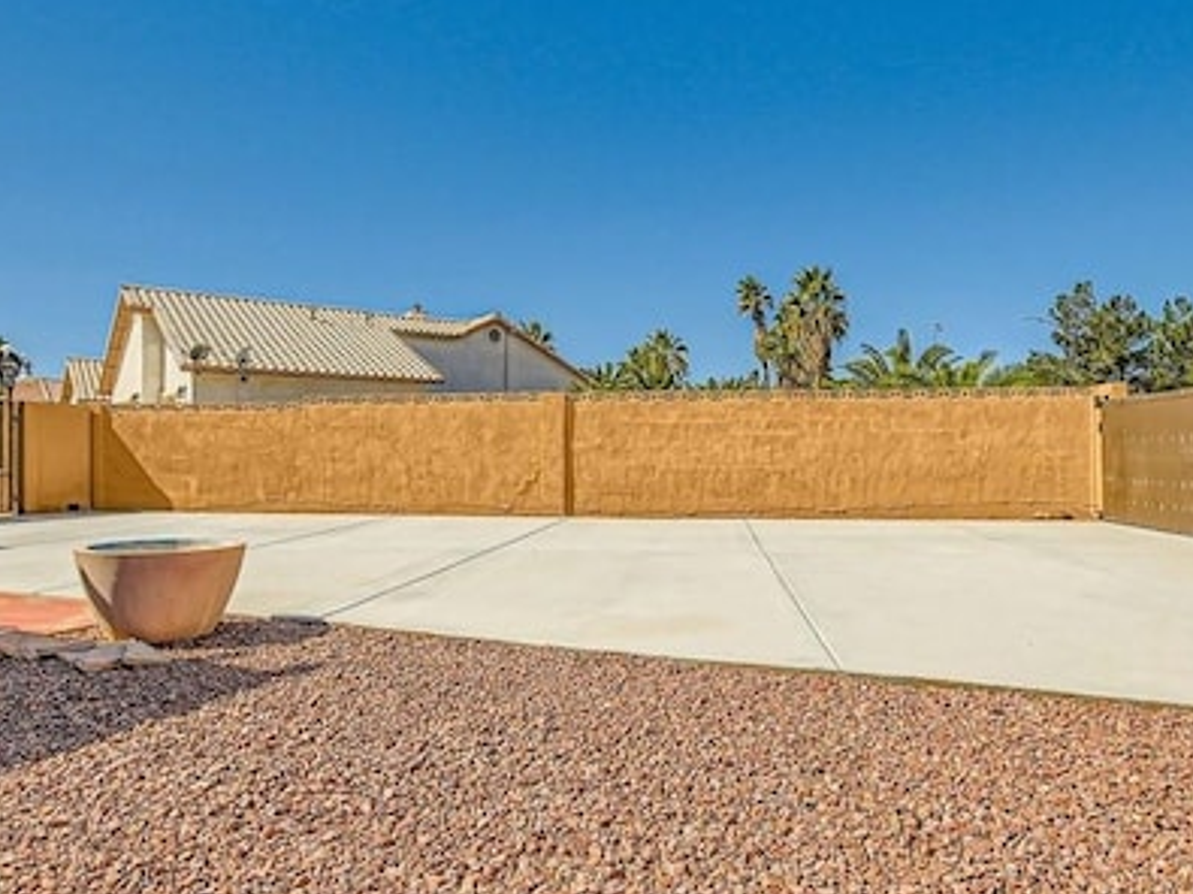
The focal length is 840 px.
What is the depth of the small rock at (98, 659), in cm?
520.7
